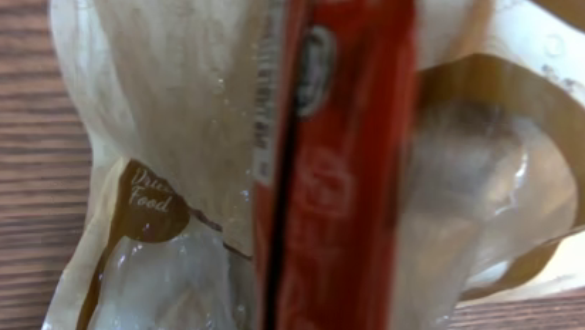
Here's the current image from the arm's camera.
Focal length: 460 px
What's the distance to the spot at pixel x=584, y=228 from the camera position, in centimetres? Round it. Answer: From the viewpoint of this photo, the spot at pixel x=584, y=228 is 14 cm away.
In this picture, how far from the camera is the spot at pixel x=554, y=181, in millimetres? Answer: The spot at pixel x=554, y=181 sits 139 mm from the camera.
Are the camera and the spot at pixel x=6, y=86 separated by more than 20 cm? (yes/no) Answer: No.
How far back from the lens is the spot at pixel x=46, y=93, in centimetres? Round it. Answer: In camera coordinates, the spot at pixel x=46, y=93 has a depth of 13 cm.
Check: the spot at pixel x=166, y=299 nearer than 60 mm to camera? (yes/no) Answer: No.
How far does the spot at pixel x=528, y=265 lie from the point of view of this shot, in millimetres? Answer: In camera coordinates, the spot at pixel x=528, y=265 has a depth of 143 mm.
